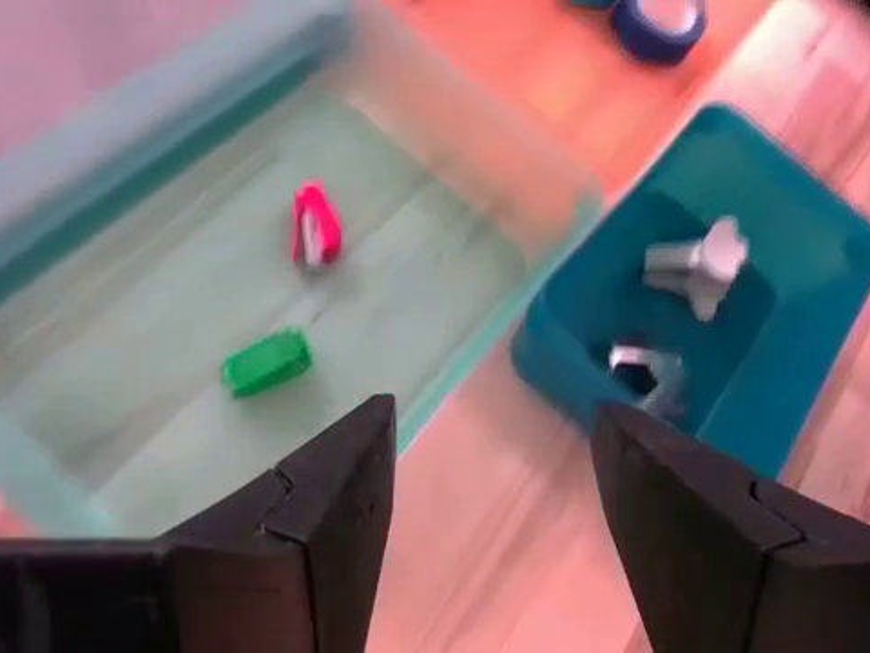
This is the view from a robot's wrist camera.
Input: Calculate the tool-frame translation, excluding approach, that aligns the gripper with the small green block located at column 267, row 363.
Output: 8.8 cm left; 4.5 cm down
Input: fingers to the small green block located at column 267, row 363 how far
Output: 17.0 cm
